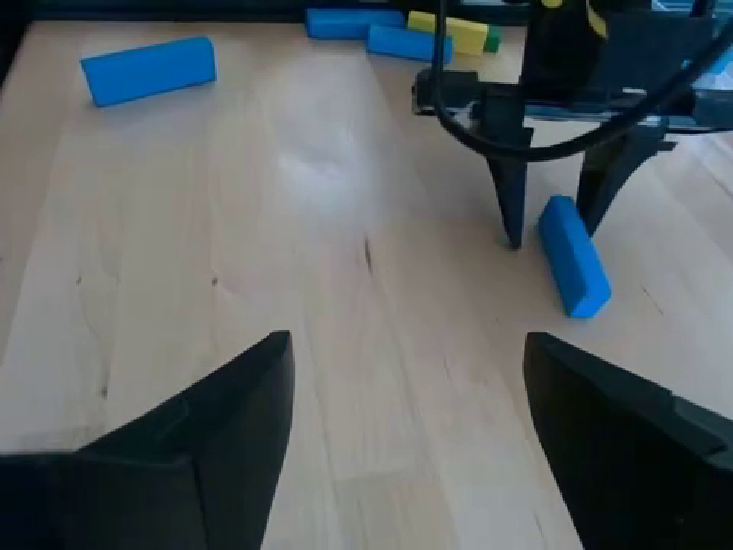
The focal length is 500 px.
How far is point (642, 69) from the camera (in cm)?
23.1
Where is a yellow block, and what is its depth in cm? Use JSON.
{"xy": [466, 31], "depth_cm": 45.0}
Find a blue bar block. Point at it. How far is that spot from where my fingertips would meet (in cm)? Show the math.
Where the fingertips would meet: pixel (413, 356), depth ≈ 10.9 cm
Blue bar block: pixel (338, 25), depth ≈ 44.1 cm
Ahead = object depth − fingertip depth = 44.1 − 10.9 = 33.2 cm
Right of the fingertips ≈ -3.4 cm
Down from the fingertips ≈ -23.9 cm
Total distance = √(ahead² + right² + down²) = √(33.2² + (-3.4)² + (-23.9)²) = 41.0 cm
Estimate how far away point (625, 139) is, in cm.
27.2
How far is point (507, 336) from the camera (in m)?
0.268
